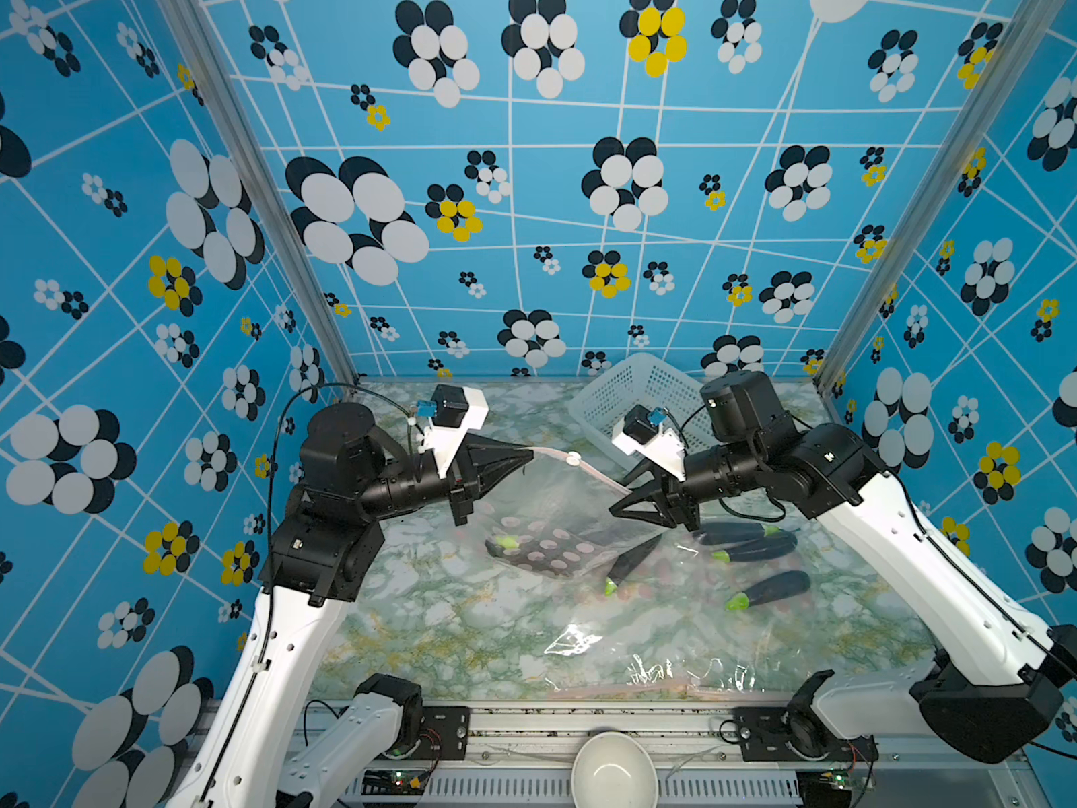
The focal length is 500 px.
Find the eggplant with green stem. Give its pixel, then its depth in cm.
(789, 582), 88.9 cm
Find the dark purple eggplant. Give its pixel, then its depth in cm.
(771, 549), 91.0 cm
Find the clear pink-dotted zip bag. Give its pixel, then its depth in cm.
(773, 607), 86.9 cm
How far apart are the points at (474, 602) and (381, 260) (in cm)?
70.0
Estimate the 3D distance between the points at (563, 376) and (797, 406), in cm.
56.7
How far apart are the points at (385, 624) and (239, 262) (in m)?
0.674
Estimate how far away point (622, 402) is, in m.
1.159
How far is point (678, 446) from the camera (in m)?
0.550
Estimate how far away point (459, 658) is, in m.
0.826
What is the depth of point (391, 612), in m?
0.877
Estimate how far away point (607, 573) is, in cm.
90.3
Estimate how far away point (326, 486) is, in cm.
44.0
